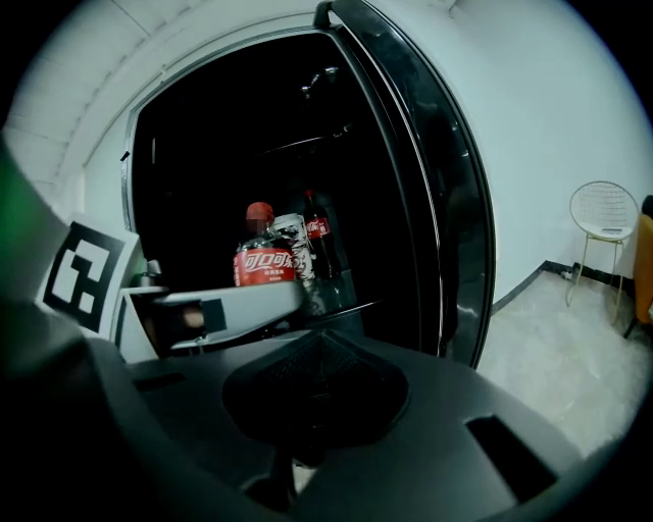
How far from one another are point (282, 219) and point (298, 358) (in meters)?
0.32

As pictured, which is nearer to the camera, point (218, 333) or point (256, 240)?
point (218, 333)

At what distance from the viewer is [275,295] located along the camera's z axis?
105 millimetres

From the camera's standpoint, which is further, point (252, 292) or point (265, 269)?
point (265, 269)

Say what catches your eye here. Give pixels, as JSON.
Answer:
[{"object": "door", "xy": [449, 203]}]

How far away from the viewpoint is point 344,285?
0.43 meters

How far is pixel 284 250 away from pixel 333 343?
0.300 ft

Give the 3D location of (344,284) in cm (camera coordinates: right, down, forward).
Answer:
(5.1, 7.7, 43.0)

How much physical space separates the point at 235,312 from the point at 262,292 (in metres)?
0.02

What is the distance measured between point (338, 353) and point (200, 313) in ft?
0.28

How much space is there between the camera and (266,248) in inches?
5.11

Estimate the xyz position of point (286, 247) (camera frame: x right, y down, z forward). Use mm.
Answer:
(-39, -10, 147)

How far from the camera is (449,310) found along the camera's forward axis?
5.45 inches

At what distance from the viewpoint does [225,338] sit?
7.6 cm

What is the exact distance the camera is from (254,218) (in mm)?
154

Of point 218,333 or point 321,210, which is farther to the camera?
point 321,210

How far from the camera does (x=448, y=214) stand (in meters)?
0.11

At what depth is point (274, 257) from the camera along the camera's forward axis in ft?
0.43
